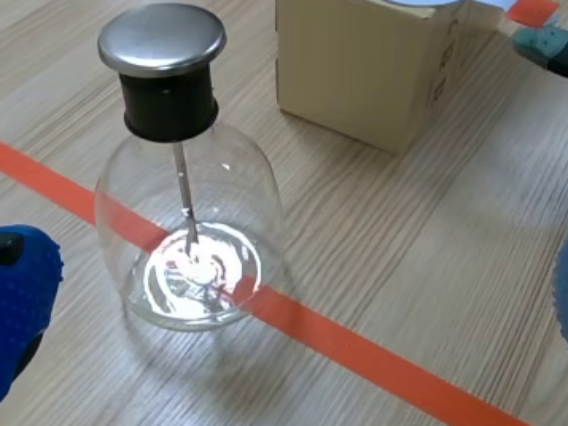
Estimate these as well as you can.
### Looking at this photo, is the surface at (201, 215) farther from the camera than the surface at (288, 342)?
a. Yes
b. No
b. No

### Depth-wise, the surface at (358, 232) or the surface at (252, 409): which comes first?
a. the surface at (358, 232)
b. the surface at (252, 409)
b. the surface at (252, 409)

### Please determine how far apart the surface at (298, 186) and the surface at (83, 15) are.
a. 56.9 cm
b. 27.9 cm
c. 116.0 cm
b. 27.9 cm

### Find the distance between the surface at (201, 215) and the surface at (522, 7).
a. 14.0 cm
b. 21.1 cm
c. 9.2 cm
b. 21.1 cm

